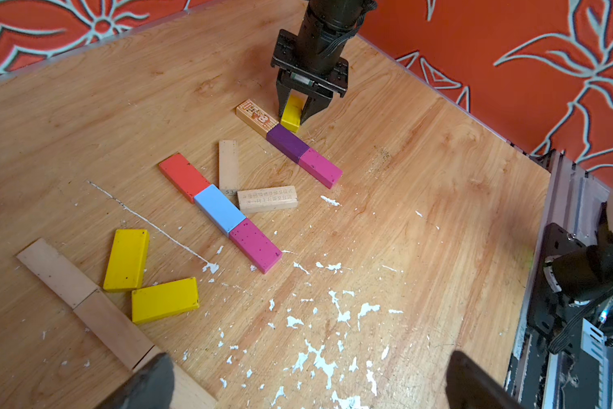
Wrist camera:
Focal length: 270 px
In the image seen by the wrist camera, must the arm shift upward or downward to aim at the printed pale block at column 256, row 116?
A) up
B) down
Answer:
A)
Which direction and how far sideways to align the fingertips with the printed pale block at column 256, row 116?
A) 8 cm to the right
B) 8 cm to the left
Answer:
B)
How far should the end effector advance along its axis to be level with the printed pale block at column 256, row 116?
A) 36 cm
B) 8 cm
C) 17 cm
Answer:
A)
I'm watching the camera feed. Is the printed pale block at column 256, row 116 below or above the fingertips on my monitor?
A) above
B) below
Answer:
A)
